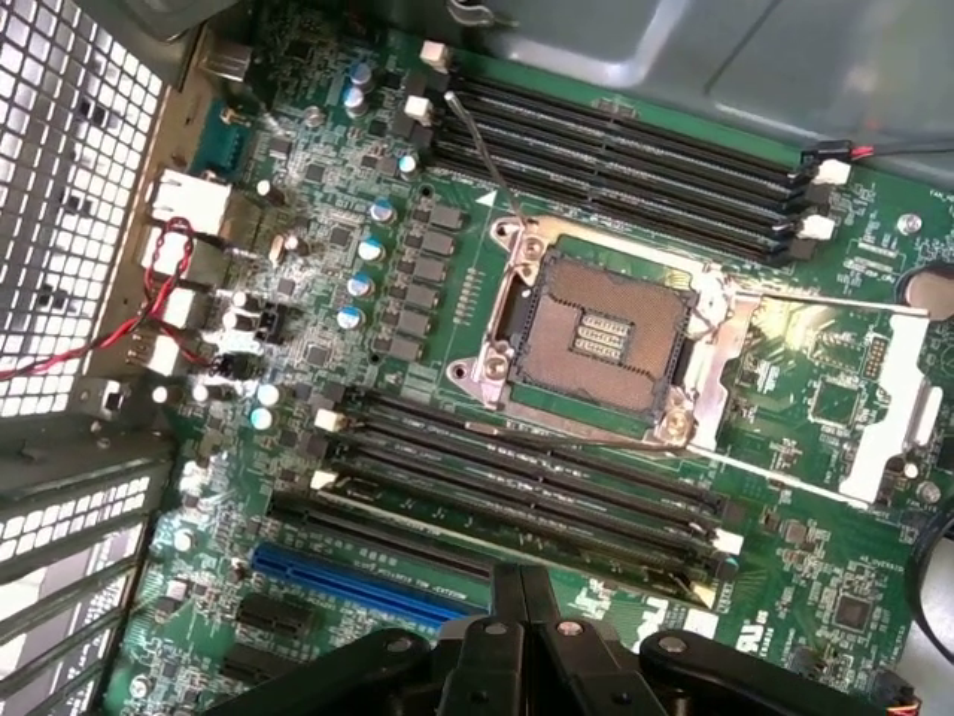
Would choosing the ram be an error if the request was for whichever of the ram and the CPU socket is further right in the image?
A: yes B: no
A

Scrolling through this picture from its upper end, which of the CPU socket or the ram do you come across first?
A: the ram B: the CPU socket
B

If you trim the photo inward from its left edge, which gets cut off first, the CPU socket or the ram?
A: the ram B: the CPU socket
A

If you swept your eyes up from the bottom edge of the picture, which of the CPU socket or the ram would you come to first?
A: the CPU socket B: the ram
B

